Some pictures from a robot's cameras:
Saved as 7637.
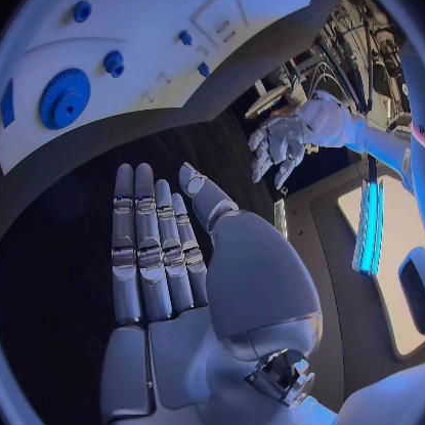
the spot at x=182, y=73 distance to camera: 0.224 metres
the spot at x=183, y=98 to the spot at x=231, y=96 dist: 0.364 metres
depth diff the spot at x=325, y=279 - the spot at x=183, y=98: 0.883 metres
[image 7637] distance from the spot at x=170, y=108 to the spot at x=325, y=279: 1.881 metres
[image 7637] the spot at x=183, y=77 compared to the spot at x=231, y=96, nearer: The spot at x=183, y=77
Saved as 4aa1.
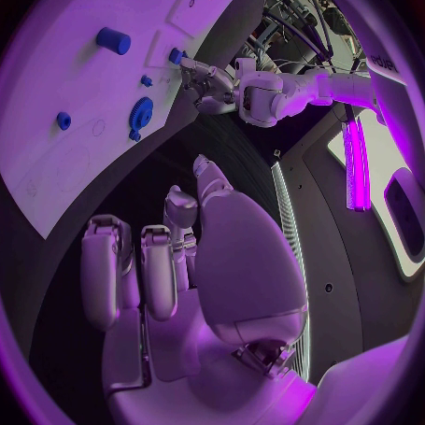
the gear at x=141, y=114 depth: 0.193 metres
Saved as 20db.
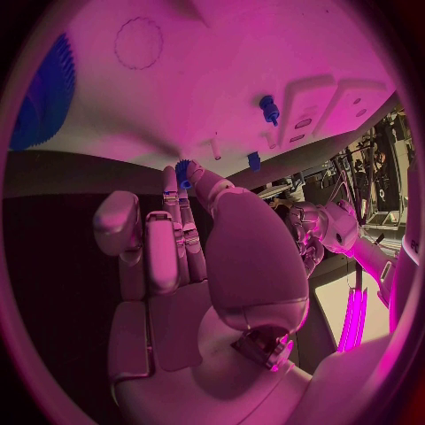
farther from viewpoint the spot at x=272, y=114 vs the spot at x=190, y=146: The spot at x=190, y=146
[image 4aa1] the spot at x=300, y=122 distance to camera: 2.058 metres
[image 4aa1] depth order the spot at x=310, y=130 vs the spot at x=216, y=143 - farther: The spot at x=310, y=130
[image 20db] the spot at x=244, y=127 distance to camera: 0.117 metres
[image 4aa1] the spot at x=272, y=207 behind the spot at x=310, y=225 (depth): 0.496 metres
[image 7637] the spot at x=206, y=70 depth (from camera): 0.233 metres
